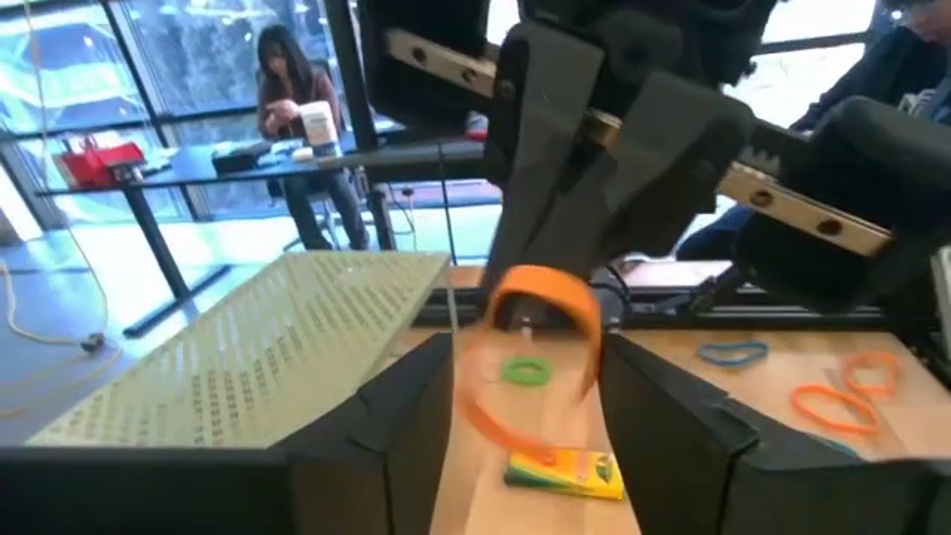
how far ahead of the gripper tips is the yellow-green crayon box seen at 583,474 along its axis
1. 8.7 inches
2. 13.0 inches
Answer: 1.
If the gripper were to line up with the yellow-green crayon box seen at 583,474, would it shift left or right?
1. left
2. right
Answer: 2.
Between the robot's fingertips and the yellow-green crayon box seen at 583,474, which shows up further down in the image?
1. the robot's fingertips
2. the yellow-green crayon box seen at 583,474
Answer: 2.
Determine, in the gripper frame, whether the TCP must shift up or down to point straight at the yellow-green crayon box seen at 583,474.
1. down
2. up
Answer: 1.
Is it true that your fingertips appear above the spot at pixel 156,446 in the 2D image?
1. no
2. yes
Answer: 2.
